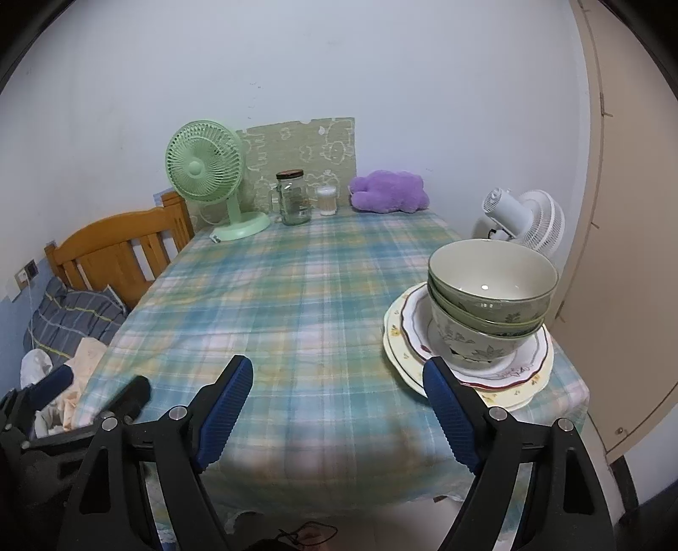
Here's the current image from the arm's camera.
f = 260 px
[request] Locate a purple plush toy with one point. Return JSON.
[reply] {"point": [388, 190]}
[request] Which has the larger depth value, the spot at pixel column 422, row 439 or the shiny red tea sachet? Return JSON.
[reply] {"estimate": null}
